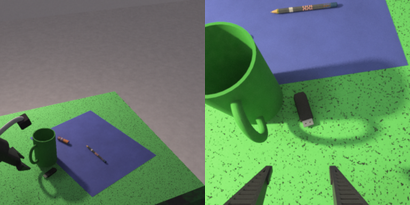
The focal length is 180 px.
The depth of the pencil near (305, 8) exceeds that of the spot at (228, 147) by 55 mm.
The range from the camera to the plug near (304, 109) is 246 mm.
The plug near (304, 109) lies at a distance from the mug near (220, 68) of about 116 mm.
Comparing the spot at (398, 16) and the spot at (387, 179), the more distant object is the spot at (398, 16).
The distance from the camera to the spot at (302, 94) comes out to 254 mm.
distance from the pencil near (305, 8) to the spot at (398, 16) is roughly 159 mm
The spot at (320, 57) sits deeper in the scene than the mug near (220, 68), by 57 mm.
